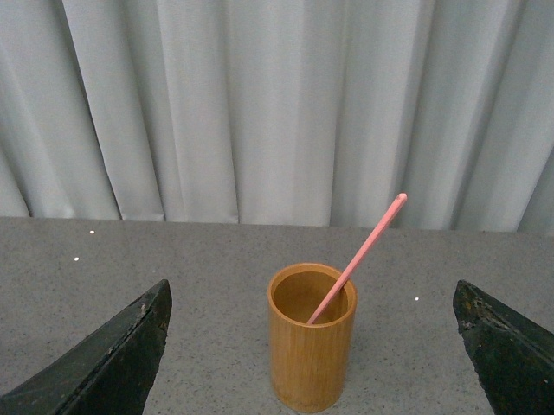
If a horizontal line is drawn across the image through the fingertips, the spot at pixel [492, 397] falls below it.
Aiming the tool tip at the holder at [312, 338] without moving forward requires 2.0 cm right and 16.4 cm down.
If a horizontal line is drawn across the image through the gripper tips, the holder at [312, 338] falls below it.
